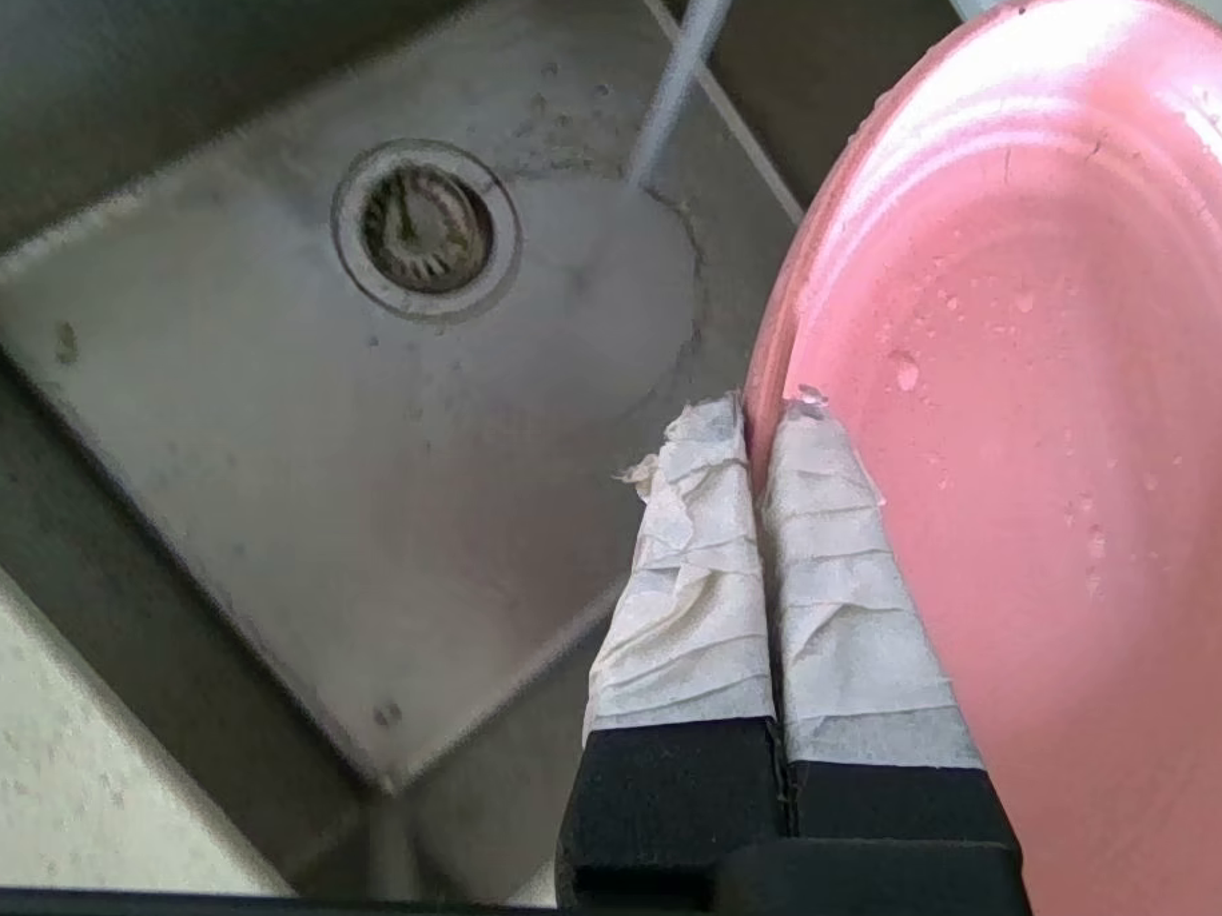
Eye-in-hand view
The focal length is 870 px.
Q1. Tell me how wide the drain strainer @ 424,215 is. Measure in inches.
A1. 4.6

